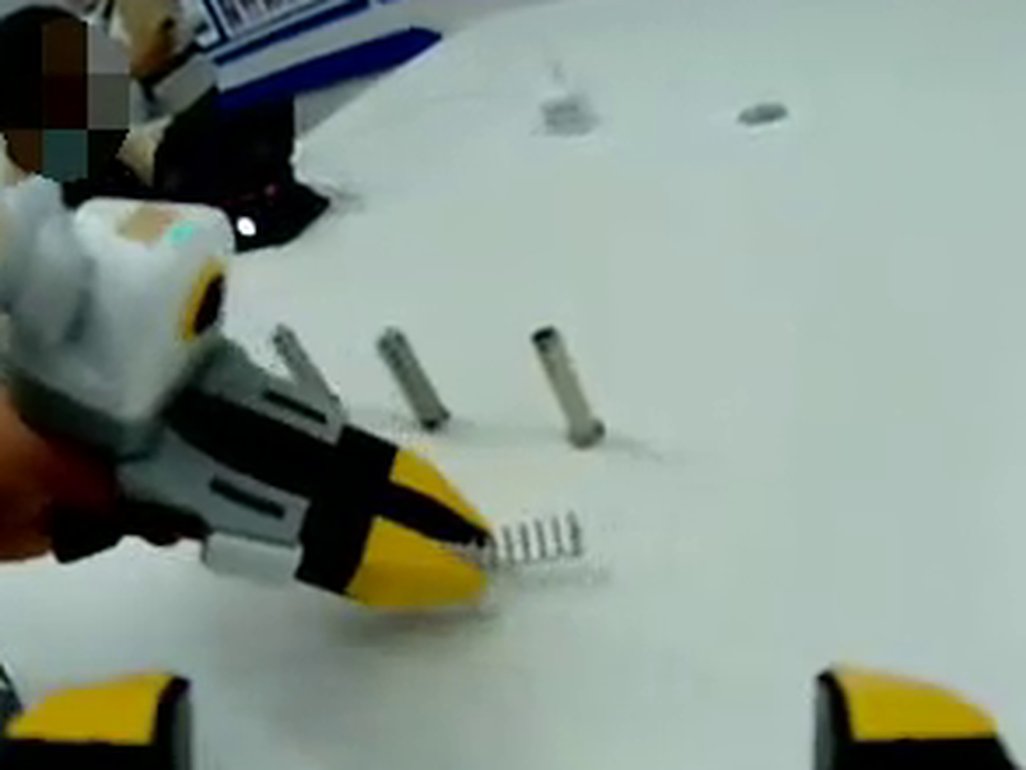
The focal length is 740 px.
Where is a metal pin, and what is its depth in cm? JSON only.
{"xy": [583, 425], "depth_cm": 31.1}
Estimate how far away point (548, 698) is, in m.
0.224
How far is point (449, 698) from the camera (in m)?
0.237
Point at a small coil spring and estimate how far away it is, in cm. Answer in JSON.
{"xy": [530, 540], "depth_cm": 27.8}
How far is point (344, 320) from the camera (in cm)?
49.3
